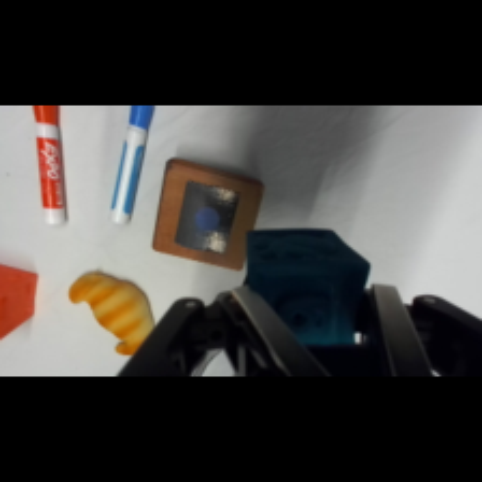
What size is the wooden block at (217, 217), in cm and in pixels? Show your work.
True size ≈ 8.8 cm
Opposite edges: (159, 203), (253, 226)
Size in the image = √((253 - 159)² + (226 - 203)²) = 97 px
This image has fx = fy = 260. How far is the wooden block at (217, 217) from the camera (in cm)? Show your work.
Depth = focal length · true size / size in the image = 260 · 8.8 / 97 = 23.6 cm
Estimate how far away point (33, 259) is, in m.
0.289
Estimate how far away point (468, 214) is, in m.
0.280
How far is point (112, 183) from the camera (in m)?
0.267
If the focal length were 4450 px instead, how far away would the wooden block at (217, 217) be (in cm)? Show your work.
Depth = focal length · true size / size in the image = 4450 · 8.8 / 97 = 403.7 cm
